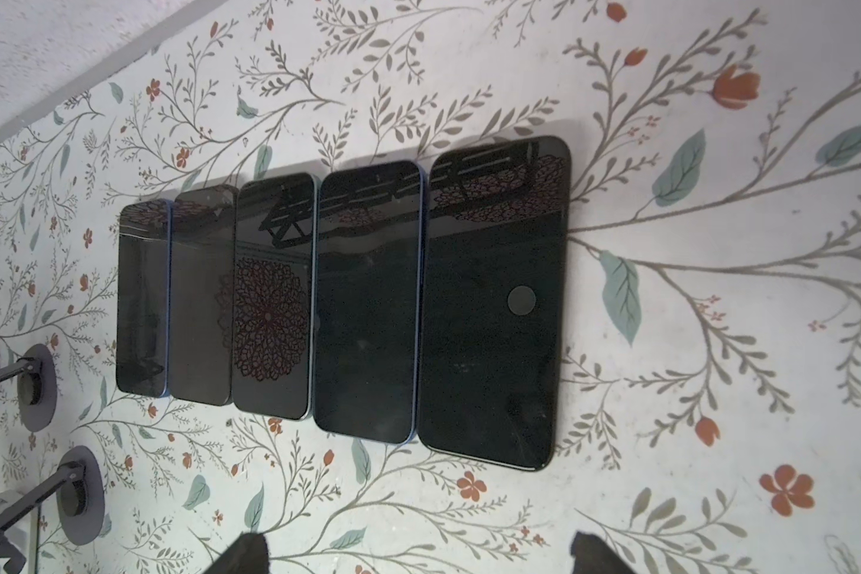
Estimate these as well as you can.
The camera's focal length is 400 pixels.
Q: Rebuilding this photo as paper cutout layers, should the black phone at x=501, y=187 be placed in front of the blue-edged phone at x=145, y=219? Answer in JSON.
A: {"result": "yes"}
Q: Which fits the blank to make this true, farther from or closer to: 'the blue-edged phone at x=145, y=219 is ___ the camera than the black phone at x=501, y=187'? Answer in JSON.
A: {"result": "farther from"}
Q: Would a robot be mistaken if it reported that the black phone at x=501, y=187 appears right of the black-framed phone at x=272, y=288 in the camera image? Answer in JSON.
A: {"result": "no"}
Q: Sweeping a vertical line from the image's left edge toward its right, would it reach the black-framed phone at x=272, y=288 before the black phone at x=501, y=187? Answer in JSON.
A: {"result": "yes"}
